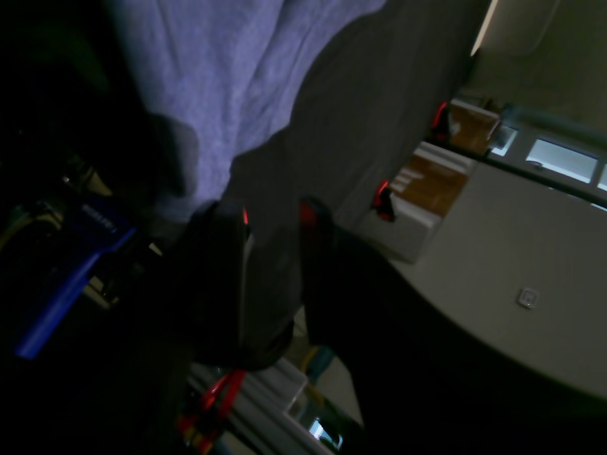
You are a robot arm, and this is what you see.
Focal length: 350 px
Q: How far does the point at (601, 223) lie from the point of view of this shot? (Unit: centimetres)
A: 242
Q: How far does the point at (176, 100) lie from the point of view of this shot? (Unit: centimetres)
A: 15
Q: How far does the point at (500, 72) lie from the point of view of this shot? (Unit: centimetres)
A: 83
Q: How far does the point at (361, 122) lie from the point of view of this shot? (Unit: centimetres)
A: 42
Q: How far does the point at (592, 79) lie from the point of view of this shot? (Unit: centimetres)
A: 75
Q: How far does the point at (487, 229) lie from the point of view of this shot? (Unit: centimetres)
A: 240
